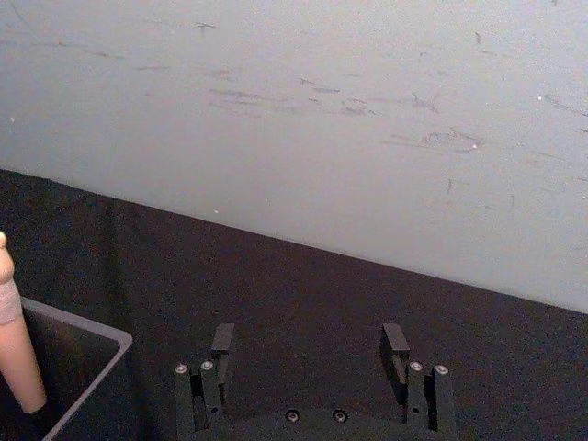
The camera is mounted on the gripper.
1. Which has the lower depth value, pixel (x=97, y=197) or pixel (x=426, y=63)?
Pixel (x=426, y=63), by the look of it.
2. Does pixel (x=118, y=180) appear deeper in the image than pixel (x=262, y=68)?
Yes.
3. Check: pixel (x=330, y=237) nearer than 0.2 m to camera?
No.
